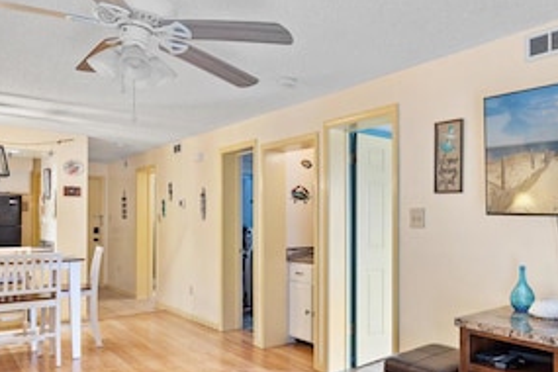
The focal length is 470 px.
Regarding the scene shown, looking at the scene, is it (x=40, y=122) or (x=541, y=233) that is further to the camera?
(x=40, y=122)

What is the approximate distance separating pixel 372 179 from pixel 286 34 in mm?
2356

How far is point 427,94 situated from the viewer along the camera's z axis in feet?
10.0

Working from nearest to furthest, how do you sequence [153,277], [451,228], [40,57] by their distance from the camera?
1. [451,228]
2. [40,57]
3. [153,277]

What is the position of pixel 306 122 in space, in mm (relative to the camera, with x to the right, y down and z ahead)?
(305, -567, 4377)

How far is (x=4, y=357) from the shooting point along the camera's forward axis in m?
5.31

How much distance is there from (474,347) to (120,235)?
26.7ft

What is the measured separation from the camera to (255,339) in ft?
16.5

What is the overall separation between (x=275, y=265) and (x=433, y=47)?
2.90 m

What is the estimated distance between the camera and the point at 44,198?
7.53 m

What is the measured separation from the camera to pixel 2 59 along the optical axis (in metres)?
3.84

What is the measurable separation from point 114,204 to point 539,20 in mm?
8419

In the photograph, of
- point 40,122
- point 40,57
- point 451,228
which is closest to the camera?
point 451,228

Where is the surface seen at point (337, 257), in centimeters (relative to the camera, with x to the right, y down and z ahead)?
(53, 61, 395)

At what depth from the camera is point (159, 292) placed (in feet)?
24.5

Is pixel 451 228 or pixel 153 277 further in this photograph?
pixel 153 277

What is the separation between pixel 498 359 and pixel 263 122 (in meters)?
3.62

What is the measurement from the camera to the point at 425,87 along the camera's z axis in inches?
121

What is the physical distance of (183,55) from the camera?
8.09 feet

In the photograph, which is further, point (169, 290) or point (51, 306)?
point (169, 290)

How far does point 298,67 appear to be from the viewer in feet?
11.2

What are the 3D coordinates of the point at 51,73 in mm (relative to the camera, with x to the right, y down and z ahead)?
(-1524, -802, 4095)

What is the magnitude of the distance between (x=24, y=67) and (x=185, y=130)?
2.33m
